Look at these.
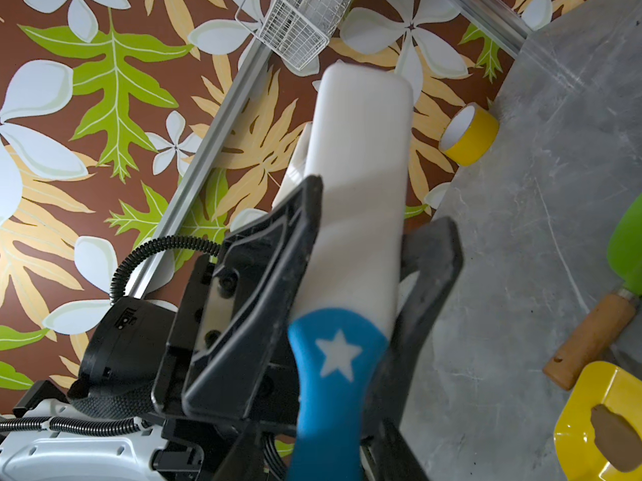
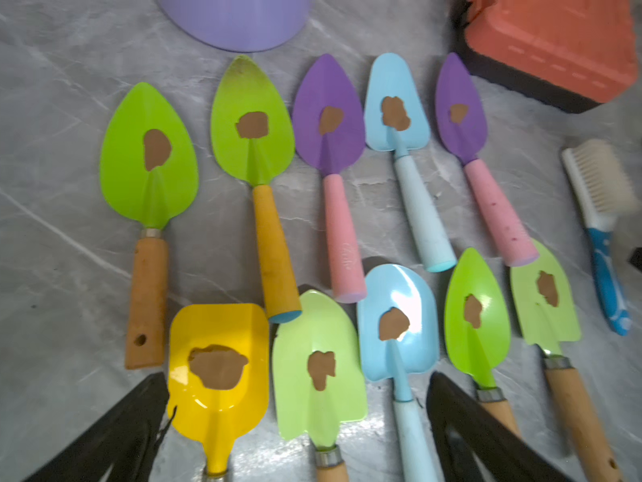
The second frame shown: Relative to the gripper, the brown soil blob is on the left.
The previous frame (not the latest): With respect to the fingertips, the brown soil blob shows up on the right side of the frame.
